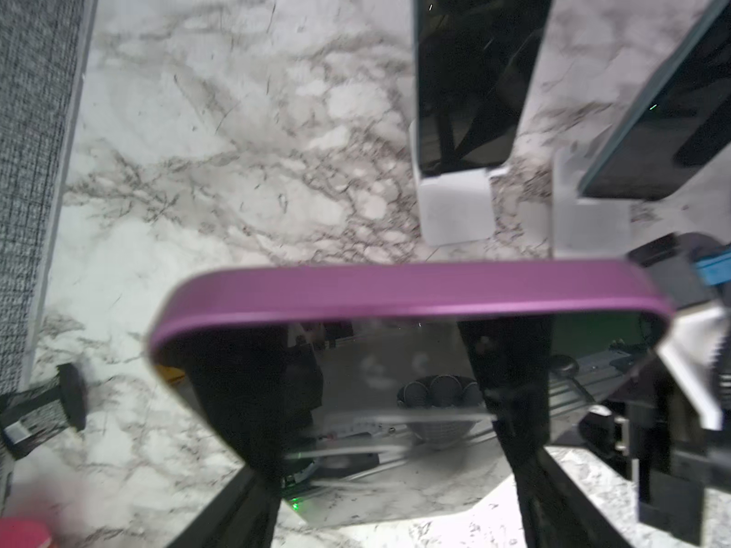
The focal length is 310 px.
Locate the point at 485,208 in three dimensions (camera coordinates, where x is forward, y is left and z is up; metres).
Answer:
(0.262, -0.107, 0.053)

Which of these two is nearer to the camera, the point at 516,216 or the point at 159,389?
the point at 516,216

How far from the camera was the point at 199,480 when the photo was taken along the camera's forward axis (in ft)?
0.910

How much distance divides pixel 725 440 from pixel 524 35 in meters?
0.218

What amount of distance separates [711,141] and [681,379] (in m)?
0.135

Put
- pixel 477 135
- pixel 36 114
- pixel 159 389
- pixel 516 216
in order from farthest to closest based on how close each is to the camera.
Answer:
pixel 36 114, pixel 159 389, pixel 516 216, pixel 477 135

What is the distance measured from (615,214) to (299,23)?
33.2 cm

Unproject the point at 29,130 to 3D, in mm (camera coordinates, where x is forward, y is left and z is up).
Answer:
(348, 342, 137)

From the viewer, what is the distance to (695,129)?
16.2 centimetres

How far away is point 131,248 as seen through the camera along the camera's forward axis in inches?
11.87

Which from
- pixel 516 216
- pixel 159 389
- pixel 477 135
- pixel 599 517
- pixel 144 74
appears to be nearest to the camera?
pixel 599 517

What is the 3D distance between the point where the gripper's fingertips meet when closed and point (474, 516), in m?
0.226

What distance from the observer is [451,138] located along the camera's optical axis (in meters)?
0.204

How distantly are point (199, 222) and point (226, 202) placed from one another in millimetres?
30

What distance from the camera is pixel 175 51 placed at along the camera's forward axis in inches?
12.28

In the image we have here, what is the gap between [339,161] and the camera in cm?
28.6

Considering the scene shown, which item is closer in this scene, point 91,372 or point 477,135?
point 477,135

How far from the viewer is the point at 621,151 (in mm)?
178

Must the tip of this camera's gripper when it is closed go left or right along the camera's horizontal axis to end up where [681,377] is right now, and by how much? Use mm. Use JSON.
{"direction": "right", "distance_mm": 157}

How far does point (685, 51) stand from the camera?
0.133 meters

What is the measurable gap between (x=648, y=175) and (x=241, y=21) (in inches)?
14.46

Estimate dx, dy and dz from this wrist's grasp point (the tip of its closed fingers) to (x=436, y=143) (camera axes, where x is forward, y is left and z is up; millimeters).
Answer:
(112, -40, 135)

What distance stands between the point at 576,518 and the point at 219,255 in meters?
0.298

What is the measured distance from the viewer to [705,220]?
245 mm

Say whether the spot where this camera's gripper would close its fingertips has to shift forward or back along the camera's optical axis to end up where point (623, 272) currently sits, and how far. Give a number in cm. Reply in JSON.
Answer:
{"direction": "back", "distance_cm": 5.3}

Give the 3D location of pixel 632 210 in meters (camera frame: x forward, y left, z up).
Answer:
(0.253, -0.237, 0.053)

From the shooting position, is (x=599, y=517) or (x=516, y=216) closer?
(x=599, y=517)
